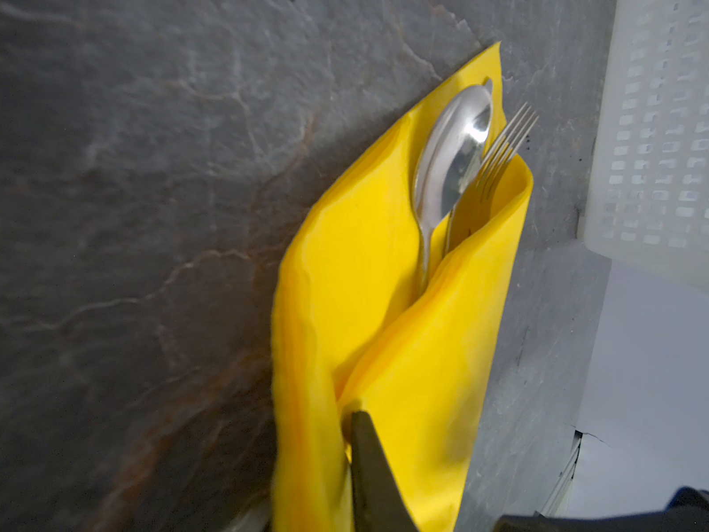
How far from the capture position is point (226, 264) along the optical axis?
6.9 centimetres

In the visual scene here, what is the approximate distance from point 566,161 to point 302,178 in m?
0.236

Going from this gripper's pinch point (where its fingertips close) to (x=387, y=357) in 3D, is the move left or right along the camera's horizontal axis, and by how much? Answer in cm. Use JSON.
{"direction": "right", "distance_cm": 1.8}

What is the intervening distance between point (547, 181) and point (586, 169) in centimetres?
10.4

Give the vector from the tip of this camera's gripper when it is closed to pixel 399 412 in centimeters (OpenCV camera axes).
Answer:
(2.3, -0.1, 1.3)

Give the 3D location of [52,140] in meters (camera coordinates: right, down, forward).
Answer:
(-0.050, -0.019, 0.045)

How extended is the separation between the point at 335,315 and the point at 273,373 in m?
0.023

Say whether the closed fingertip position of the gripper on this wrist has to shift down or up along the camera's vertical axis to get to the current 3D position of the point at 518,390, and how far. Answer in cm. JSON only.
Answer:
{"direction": "down", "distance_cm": 4.2}

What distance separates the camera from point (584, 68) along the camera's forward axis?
8.94 inches

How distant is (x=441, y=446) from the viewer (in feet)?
0.436

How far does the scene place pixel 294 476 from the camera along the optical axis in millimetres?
68

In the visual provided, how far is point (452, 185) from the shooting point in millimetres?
105

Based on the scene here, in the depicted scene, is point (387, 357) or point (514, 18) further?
point (514, 18)

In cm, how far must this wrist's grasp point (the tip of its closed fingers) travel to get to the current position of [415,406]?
3.5

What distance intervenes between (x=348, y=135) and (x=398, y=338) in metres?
0.063

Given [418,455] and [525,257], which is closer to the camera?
[418,455]

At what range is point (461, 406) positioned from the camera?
0.136 metres

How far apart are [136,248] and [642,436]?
739 mm

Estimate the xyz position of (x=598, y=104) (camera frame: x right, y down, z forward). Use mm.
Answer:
(209, -130, 270)

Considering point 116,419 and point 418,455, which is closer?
point 116,419

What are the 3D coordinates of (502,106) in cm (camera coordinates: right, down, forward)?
(7.2, -7.3, 15.0)

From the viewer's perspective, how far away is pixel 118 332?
5.6cm

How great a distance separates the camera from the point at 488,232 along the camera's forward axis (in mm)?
124

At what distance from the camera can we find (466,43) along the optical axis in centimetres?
12.1

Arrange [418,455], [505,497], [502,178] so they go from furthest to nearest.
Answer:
1. [505,497]
2. [502,178]
3. [418,455]

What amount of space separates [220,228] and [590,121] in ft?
1.042

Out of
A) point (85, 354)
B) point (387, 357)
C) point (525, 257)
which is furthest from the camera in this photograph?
point (525, 257)
